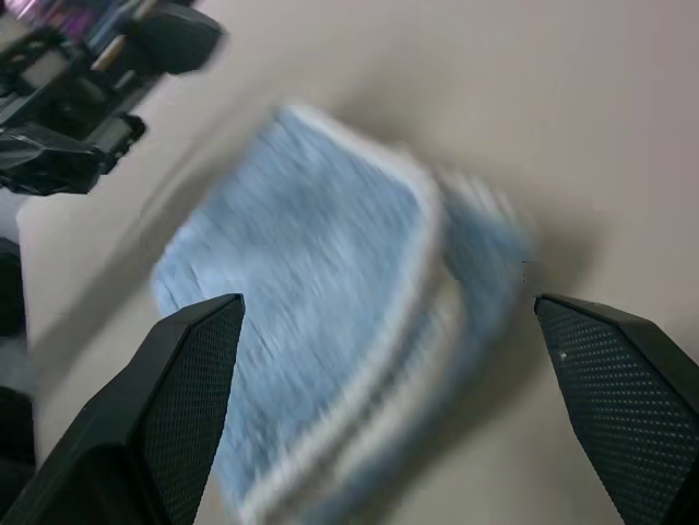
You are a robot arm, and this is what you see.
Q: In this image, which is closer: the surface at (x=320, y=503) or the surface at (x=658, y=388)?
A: The surface at (x=658, y=388)
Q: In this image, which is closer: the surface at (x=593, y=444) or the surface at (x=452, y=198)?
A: The surface at (x=593, y=444)
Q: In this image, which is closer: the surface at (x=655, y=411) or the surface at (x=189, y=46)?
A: The surface at (x=655, y=411)
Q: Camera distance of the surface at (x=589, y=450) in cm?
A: Around 8.0 cm
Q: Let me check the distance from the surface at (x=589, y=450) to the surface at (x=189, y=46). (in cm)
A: Around 21.5 cm
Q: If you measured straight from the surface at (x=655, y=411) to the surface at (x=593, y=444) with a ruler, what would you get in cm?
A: Around 1.9 cm
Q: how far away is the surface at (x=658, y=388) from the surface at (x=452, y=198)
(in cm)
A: Around 7.8 cm
